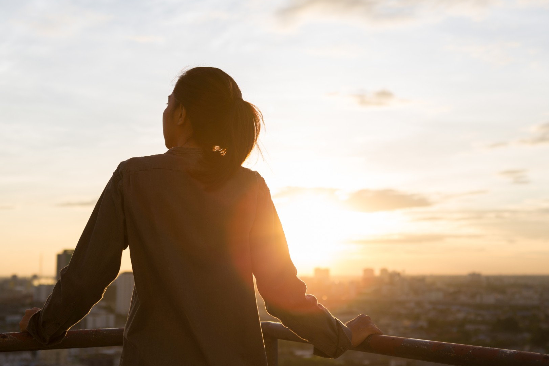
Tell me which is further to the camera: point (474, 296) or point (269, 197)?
point (474, 296)

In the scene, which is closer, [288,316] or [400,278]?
[288,316]

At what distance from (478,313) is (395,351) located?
4409 cm

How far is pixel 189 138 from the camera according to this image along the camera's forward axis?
154cm

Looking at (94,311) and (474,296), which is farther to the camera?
(474,296)

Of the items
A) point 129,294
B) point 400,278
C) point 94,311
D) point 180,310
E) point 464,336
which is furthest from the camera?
point 400,278

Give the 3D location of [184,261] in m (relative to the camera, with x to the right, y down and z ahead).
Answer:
(-0.25, 0.22, 1.38)

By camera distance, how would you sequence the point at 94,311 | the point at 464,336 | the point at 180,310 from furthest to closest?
the point at 464,336 → the point at 94,311 → the point at 180,310

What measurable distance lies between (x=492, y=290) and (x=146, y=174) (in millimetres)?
70981

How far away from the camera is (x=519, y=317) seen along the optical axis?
124ft

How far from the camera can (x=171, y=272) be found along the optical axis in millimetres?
1372

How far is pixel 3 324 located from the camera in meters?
17.9

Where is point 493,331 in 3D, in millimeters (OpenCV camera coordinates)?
(13759, 9354, 31262)

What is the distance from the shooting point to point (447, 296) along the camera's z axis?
191 ft

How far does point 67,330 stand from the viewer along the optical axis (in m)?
1.77

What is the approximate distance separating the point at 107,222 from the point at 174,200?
21cm

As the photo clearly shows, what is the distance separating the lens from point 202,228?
4.57 feet

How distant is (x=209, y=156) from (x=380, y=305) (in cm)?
4621

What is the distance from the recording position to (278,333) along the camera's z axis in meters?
2.23

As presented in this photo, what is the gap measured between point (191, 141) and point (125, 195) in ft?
0.84

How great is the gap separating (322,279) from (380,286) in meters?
15.8

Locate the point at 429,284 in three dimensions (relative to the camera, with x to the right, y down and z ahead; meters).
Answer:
(23.76, 15.50, 76.38)

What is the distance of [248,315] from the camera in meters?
1.42
